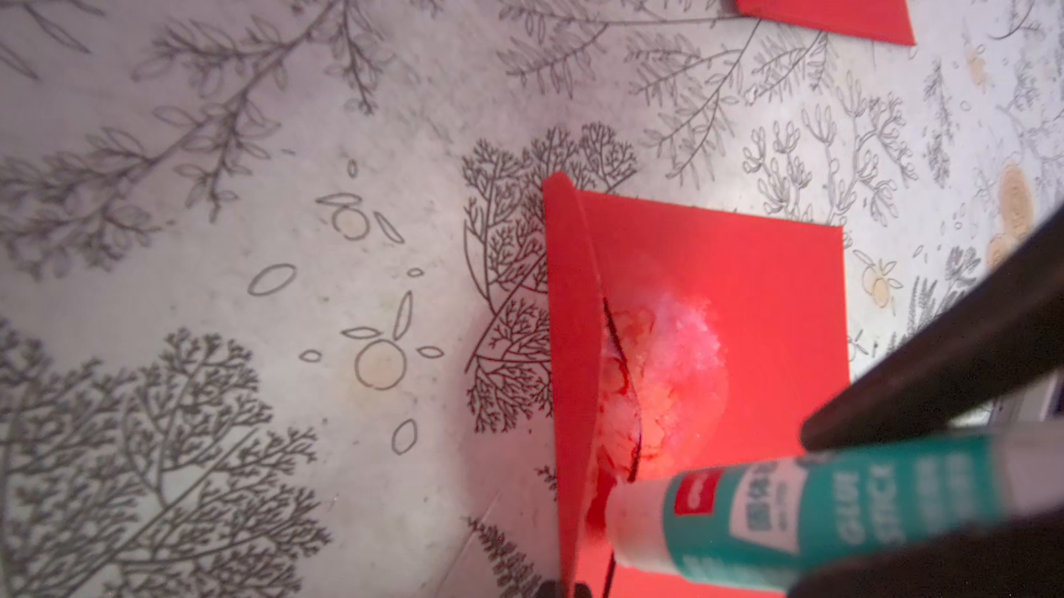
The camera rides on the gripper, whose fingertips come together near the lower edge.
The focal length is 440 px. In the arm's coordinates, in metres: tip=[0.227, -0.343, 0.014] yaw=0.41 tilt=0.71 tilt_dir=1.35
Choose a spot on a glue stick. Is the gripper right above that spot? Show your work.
Glue stick: at (743, 525)
Going straight down, the gripper lands at: (566, 588)
Offset right in the image: about 0.008 m
Offset up in the image: about 0.023 m
Image right, in the arm's axes = (cos(yaw), sin(yaw)) = (cos(0.41), sin(0.41)) = (0.917, 0.399)
Image up, in the arm's axes = (-sin(yaw), cos(yaw)) = (-0.399, 0.917)
Move = offset right * image right + offset up * image up = 0.008 * (0.917, 0.399) + 0.023 * (-0.399, 0.917) = (-0.002, 0.024) m
New position = tip + move = (0.227, -0.343) + (-0.002, 0.024) = (0.225, -0.319) m
Length of the move = sqrt((-0.002)^2 + 0.024^2) = 0.024 m
Lined up (within 0.02 m)? 0.024 >= 0.02, so no
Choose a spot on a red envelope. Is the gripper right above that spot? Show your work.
Red envelope: at (756, 271)
Going straight down, the gripper lands at: (566, 588)
Offset right in the image: about 0.062 m
Offset up in the image: about 0.075 m
Image right, in the arm's axes = (cos(yaw), sin(yaw)) = (cos(0.41), sin(0.41)) = (0.917, 0.399)
Image up, in the arm's axes = (-sin(yaw), cos(yaw)) = (-0.399, 0.917)
Move = offset right * image right + offset up * image up = 0.062 * (0.917, 0.399) + 0.075 * (-0.399, 0.917) = (0.027, 0.094) m
New position = tip + move = (0.227, -0.343) + (0.027, 0.094) = (0.254, -0.249) m
Length of the move = sqrt(0.027^2 + 0.094^2) = 0.098 m
Lined up (within 0.02 m)? 0.098 >= 0.02, so no
